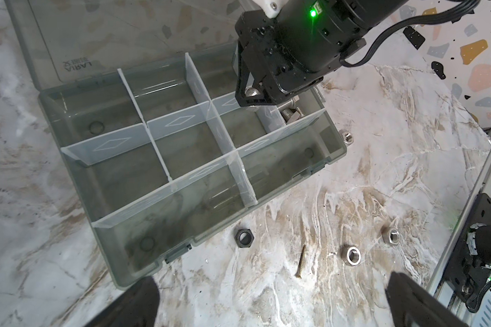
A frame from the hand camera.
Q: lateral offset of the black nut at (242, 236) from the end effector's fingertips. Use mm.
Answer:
38 to the left
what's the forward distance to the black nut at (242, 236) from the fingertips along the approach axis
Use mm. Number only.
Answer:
163
